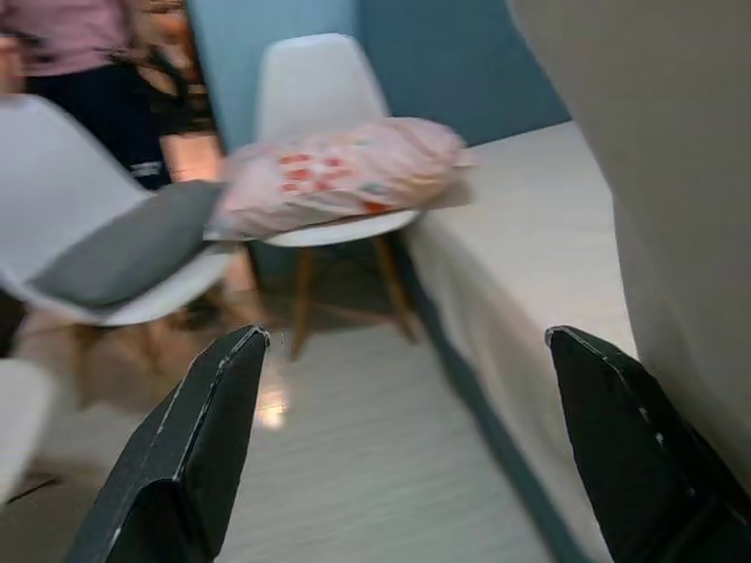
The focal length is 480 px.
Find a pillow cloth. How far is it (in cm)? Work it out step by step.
Position in the image: (387, 164)
Edge pixels: (224, 198), (464, 149)
Size in pixels = sqrt((464 - 224)^2 + (198 - 149)^2) = 245 px
Actual size: about 56.2 cm
Distance from the camera = focal length * actual size / size in pixels = 480 * 56.2 / 245 = 110.1 cm
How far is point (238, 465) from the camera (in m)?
0.089
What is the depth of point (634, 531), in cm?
7.6
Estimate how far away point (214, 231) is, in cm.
112.0
